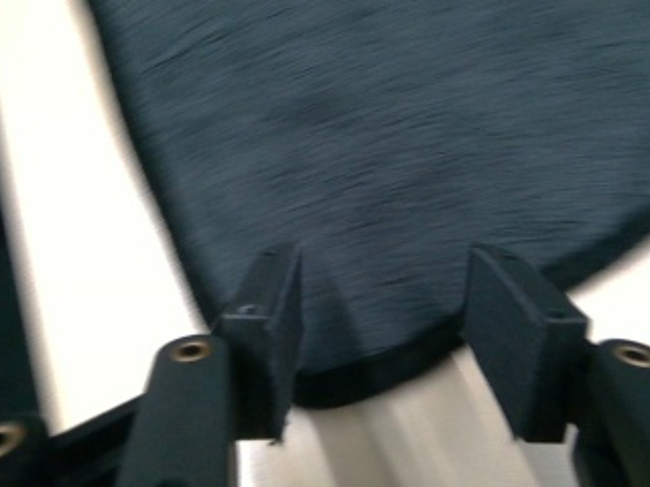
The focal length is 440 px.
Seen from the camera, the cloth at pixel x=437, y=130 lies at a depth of 141 mm.
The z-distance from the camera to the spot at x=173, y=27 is 169 mm.
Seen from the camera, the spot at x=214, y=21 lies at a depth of 169 mm.
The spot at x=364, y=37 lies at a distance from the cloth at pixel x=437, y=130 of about 48 mm.
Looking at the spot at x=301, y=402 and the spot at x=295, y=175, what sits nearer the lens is the spot at x=301, y=402.
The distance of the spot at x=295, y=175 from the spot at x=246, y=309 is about 74 mm.
